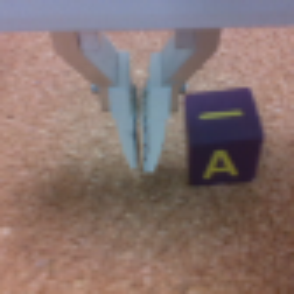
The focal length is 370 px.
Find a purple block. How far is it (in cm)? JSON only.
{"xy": [225, 134], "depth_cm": 17.0}
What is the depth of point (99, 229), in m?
0.184
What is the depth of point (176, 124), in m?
0.225
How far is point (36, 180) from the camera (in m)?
0.207
